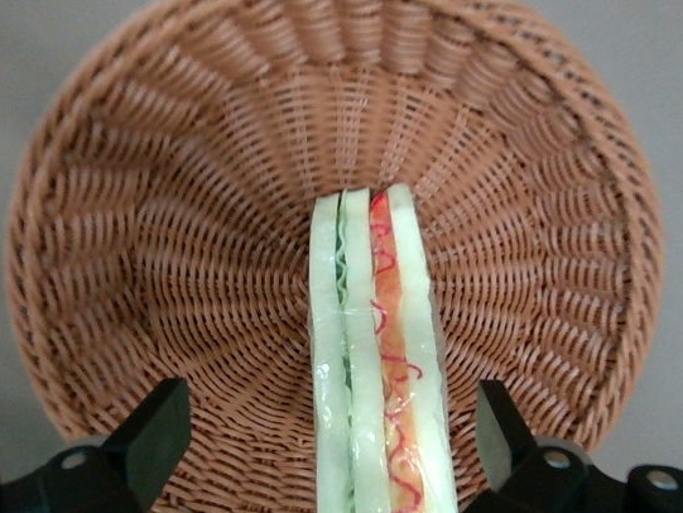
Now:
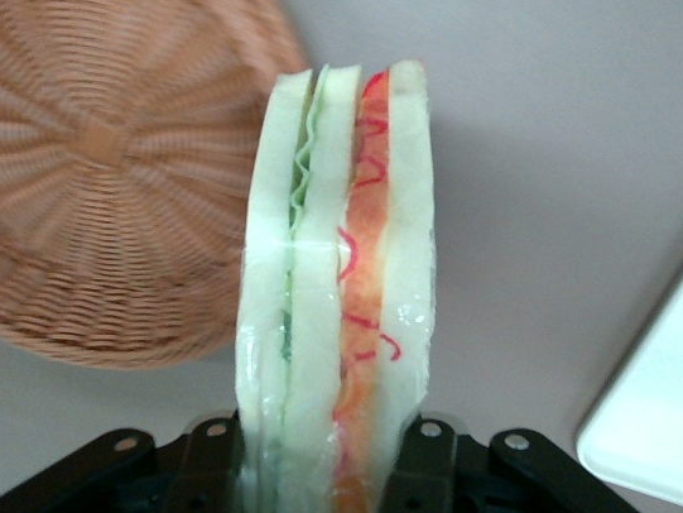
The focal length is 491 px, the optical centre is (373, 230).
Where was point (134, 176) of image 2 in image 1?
hidden
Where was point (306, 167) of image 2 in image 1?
moved
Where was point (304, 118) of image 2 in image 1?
moved
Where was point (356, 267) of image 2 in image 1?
moved
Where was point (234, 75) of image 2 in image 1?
[524, 257]
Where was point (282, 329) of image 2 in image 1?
moved
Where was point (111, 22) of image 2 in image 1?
[416, 163]
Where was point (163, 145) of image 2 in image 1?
hidden
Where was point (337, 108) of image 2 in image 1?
moved
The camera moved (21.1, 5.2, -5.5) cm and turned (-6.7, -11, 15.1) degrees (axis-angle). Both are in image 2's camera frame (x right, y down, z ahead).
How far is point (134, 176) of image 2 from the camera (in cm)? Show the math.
Match in image 1: hidden, so can't triangulate
Depth by eye ≈ 32.3 cm
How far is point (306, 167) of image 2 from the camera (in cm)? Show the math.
Match in image 1: it moved, so can't triangulate
Depth by eye ≈ 12.7 cm
